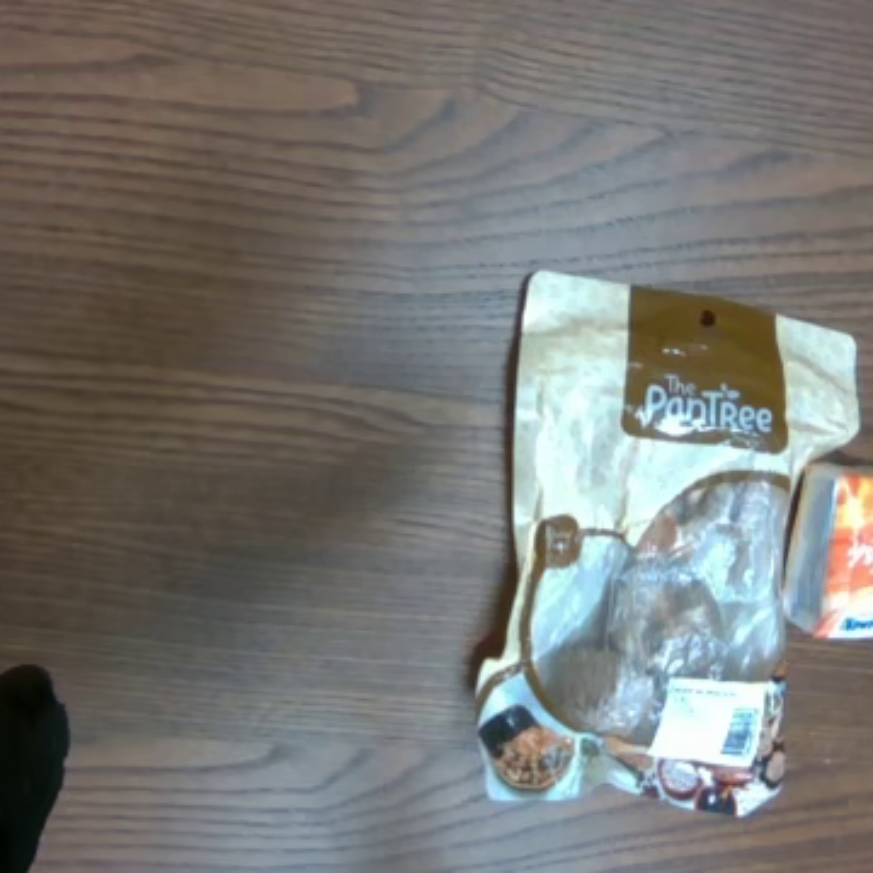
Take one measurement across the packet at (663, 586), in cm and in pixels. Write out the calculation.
Physical span ≈ 21.4 cm
Edges: (639, 791), (699, 296)
Span in pixels = sqrt((699 - 639)^2 + (791 - 296)^2) = 499 px
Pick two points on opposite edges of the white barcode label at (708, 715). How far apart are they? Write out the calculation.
Physical span ≈ 3.6 cm
Edges: (703, 763), (713, 681)
Span in pixels = sqrt((713 - 703)^2 + (763 - 681)^2) = 83 px
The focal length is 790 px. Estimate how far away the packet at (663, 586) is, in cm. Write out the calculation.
Depth = focal length * physical span / span in pixels = 790 * 21.4 / 499 = 33.9 cm
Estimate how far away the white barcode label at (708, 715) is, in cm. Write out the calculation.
Depth = focal length * physical span / span in pixels = 790 * 3.6 / 83 = 34.3 cm
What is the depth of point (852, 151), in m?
0.343
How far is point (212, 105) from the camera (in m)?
0.310
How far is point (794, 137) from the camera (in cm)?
33.9
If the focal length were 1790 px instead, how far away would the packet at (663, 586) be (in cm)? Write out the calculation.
Depth = focal length * physical span / span in pixels = 1790 * 21.4 / 499 = 76.8 cm
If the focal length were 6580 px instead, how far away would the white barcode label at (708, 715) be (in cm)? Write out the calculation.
Depth = focal length * physical span / span in pixels = 6580 * 3.6 / 83 = 285.4 cm
